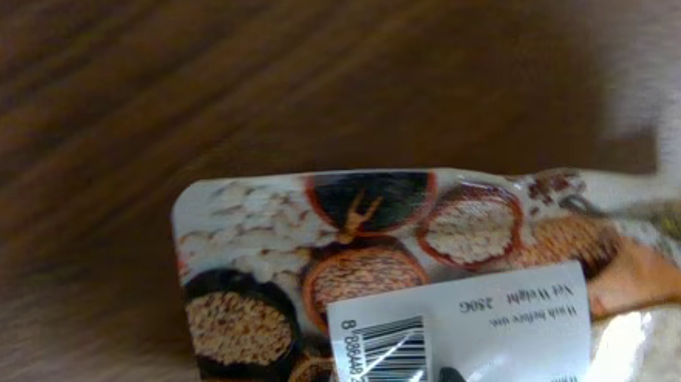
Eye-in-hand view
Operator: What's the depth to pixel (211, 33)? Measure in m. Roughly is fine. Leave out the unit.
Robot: 0.09
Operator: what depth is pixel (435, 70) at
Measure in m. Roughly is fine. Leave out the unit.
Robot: 0.10
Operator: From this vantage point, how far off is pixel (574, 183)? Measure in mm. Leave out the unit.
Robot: 104
